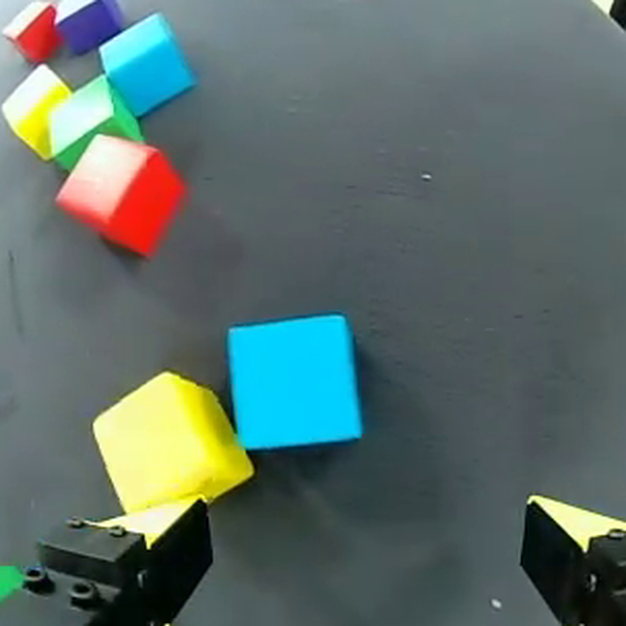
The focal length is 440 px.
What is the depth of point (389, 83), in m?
0.154
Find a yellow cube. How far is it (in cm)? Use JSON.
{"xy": [168, 443], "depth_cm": 10.3}
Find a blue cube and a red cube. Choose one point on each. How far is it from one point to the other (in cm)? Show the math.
Blue cube: pixel (292, 366), depth ≈ 10.4 cm
Red cube: pixel (122, 189), depth ≈ 11.5 cm
Offset across the image ≈ 8.0 cm
Depth offset = 11.5 − 10.4 = 1.1 cm
Total distance = √(offset across the image² + depth offset²) = √(8.0² + 1.1²) = 8.1 cm
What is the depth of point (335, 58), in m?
0.157
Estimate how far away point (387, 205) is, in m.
0.144
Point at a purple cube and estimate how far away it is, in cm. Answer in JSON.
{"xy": [89, 19], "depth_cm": 14.8}
